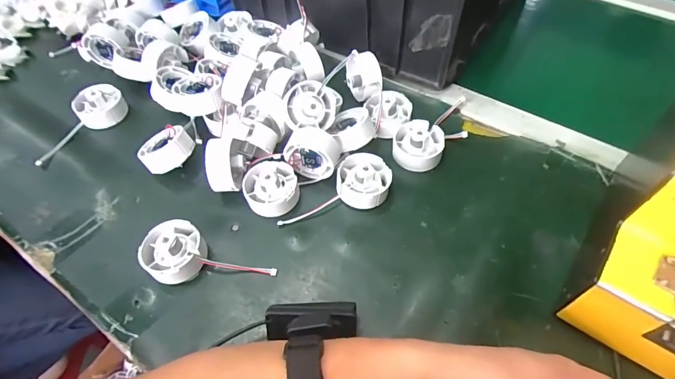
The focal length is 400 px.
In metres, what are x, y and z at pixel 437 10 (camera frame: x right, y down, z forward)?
(0.115, -0.204, 0.458)

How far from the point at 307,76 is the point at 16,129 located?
379 mm

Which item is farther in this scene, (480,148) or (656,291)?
(480,148)

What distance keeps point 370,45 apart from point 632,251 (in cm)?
35.4

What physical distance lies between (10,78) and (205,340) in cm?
50.4

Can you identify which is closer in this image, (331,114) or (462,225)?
(462,225)

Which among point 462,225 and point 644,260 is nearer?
point 644,260

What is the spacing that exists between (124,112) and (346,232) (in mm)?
328

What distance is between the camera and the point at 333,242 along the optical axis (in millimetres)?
389

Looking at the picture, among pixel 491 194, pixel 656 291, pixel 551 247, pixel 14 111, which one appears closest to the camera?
pixel 656 291

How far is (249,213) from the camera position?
0.414 meters

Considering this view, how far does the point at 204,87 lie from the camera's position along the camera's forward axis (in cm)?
45.2

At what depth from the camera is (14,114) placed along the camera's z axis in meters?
0.514

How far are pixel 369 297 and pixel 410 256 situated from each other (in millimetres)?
56

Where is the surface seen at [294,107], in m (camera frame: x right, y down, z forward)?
(-0.045, -0.087, 0.423)

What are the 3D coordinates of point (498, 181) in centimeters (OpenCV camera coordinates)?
(16.8, -0.8, 41.9)

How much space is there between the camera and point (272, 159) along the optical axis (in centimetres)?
41.9

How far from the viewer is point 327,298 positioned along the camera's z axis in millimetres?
354

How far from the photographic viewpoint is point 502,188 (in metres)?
0.415

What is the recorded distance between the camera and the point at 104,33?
0.519m

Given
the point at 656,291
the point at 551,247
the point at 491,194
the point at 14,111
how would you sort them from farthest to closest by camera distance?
the point at 14,111 > the point at 491,194 > the point at 551,247 > the point at 656,291

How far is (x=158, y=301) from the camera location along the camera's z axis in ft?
1.164

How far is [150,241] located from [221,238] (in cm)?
6.5
